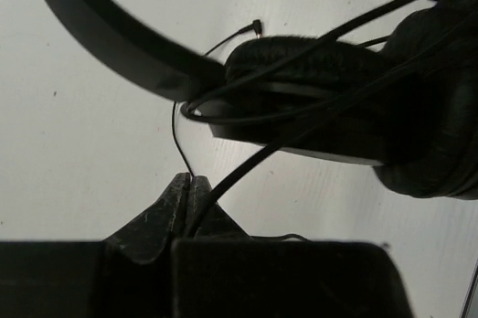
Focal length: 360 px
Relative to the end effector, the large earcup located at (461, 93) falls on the right.
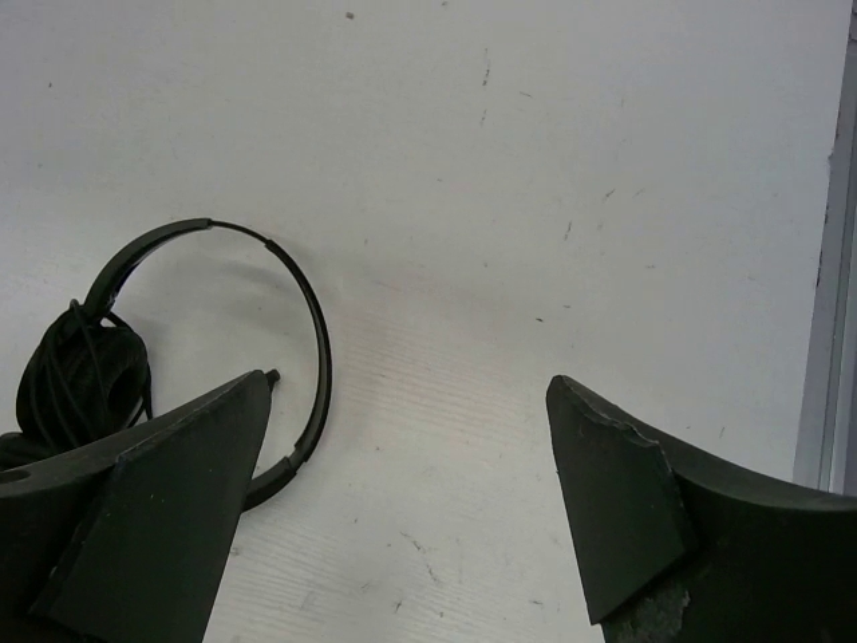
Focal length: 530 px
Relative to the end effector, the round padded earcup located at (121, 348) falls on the left.
